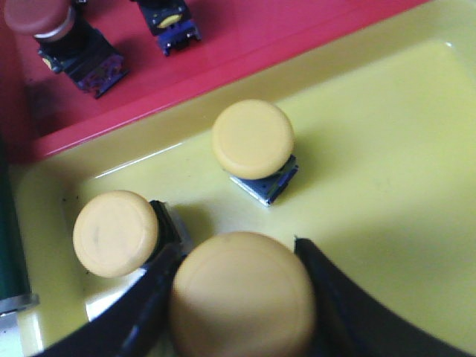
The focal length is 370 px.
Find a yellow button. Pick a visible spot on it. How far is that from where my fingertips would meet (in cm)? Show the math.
Where the fingertips would meet: at (244, 270), depth ~ 11.7 cm
Yellow button: at (242, 298), depth ~ 8.5 cm
Forward = object depth - fingertip depth = 8.5 - 11.7 = -3.2 cm
Right of the fingertips ~ -0.1 cm
Down from the fingertips ~ -0.2 cm
Total distance = sqrt(forward**2 + right**2 + down**2) = sqrt((-3.2)**2 + (-0.1)**2 + (-0.2)**2) = 3.2 cm
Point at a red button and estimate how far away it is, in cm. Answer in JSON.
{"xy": [41, 16], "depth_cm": 20.0}
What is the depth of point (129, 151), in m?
0.246
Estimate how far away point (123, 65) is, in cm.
26.7
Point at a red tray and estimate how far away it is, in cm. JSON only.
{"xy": [245, 38], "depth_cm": 26.7}
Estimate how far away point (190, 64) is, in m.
0.267
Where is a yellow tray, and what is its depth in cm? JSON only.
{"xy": [387, 149], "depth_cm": 23.5}
